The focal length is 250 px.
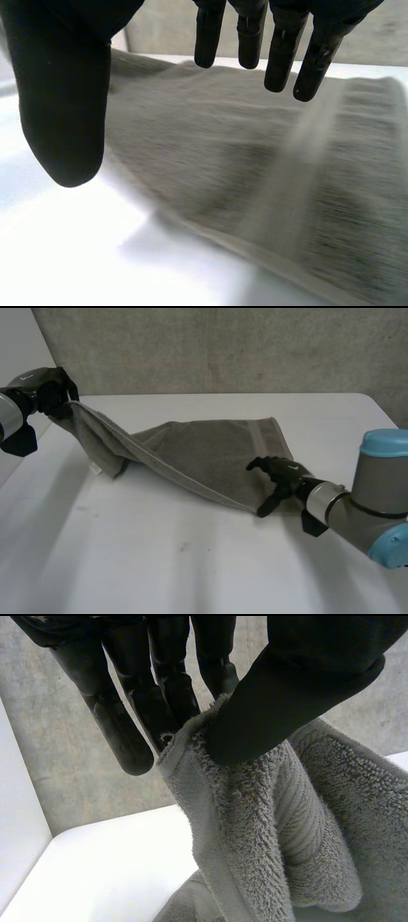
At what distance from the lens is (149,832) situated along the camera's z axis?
0.560m

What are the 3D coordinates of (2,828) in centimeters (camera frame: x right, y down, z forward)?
(-34.9, 9.9, 42.7)

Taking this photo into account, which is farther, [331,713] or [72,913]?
[331,713]

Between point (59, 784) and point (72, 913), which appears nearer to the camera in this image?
point (72, 913)

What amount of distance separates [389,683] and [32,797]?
994 millimetres

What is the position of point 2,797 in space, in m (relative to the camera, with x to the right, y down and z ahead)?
(-0.364, 0.049, 0.448)

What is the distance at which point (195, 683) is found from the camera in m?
0.601

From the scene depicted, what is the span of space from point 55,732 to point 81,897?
35.9cm

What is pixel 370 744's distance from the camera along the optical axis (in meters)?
0.771

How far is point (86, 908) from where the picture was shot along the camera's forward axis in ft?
1.239

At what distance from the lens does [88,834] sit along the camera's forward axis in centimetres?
57.9

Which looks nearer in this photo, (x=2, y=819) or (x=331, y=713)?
(x=2, y=819)

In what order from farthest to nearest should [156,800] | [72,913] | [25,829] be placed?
[156,800] > [25,829] > [72,913]

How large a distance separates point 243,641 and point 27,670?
0.482m

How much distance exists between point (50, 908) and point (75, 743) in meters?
0.340

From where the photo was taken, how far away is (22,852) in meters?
0.467

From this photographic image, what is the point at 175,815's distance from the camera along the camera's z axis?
614mm

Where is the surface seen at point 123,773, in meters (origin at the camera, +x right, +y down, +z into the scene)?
(-0.201, 0.005, 0.617)

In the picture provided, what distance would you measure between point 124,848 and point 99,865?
0.188 feet

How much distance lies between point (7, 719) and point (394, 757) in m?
1.044

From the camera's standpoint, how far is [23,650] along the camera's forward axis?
0.505 meters

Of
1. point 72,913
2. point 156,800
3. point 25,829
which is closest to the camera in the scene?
point 72,913

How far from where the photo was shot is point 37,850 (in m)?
0.517
